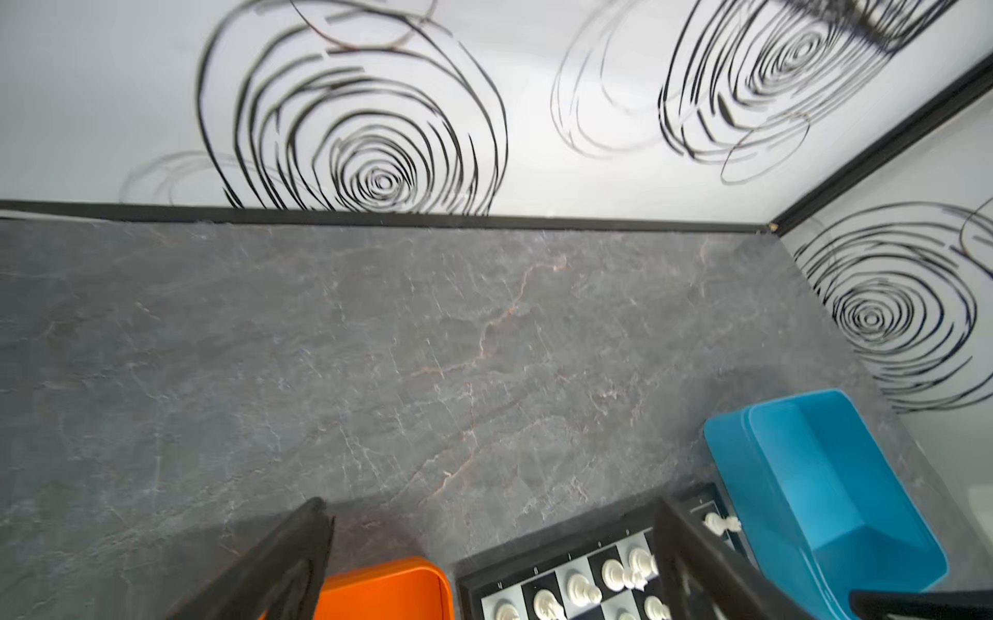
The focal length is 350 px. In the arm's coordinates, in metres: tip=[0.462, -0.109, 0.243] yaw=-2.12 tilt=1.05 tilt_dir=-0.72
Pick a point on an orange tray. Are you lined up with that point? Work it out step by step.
Orange tray: pixel (401, 588)
Spot straight below the gripper: (412, 539)
Error right in the image ≈ -0.004 m
Error up in the image ≈ -0.030 m
Image right, in the arm's axes = (cos(yaw), sin(yaw)) = (cos(-2.12), sin(-2.12)) = (-0.522, -0.853)
Image up, in the arm's axes = (-sin(yaw), cos(yaw)) = (0.853, -0.522)
Move = error right · image right + error up · image up = -0.004 · (-0.522, -0.853) + (-0.030) · (0.853, -0.522) = (-0.024, 0.019) m
Target = tip + move = (0.462, -0.109) + (-0.024, 0.019) = (0.438, -0.090) m
Length of the move = √((-0.024)² + 0.019²) = 0.031 m
Lined up (within 0.02 m)? 0.031 ≥ 0.02, so no
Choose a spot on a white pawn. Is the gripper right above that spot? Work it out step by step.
White pawn: pixel (584, 592)
Spot straight below the gripper: (412, 539)
Error right in the image ≈ 0.131 m
Error up in the image ≈ -0.035 m
Image right, in the arm's axes = (cos(yaw), sin(yaw)) = (cos(-2.12), sin(-2.12)) = (-0.522, -0.853)
Image up, in the arm's axes = (-sin(yaw), cos(yaw)) = (0.853, -0.522)
Move = error right · image right + error up · image up = 0.131 · (-0.522, -0.853) + (-0.035) · (0.853, -0.522) = (-0.098, -0.093) m
Target = tip + move = (0.462, -0.109) + (-0.098, -0.093) = (0.364, -0.202) m
Length of the move = √((-0.098)² + (-0.093)²) = 0.135 m
Lined up (within 0.02 m)? 0.135 ≥ 0.02, so no
